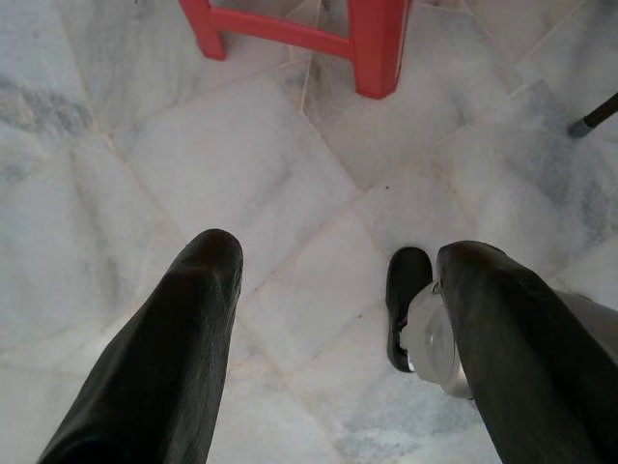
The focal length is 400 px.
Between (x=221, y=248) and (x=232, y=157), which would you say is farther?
(x=232, y=157)

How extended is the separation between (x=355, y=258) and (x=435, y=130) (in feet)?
0.790

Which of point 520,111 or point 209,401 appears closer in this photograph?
point 209,401

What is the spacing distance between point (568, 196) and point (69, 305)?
2.763ft

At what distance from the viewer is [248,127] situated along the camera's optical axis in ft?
2.113

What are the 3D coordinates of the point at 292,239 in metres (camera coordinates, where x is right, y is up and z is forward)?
(-0.028, -0.011, 0.636)

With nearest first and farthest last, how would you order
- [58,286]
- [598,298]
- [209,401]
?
[209,401], [598,298], [58,286]

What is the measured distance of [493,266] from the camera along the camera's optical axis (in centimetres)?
8.0

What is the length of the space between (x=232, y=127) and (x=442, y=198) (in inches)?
14.20

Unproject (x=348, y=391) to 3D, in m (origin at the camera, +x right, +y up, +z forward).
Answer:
(0.062, -0.254, 0.624)

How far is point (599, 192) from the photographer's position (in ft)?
1.964

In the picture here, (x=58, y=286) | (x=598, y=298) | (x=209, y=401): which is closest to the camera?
(x=209, y=401)

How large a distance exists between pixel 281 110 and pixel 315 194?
0.489ft

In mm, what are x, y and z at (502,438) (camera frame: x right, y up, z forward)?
(36, -38, 72)

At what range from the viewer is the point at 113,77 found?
2.191 ft

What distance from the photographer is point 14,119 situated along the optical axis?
68.6cm

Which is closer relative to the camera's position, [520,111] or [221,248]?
[221,248]

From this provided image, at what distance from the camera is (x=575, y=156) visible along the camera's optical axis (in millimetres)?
602

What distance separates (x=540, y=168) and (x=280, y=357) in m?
0.510

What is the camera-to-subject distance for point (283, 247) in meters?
0.637

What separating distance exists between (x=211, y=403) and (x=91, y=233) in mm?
692

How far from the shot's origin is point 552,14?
0.603 meters

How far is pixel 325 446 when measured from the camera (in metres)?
0.627
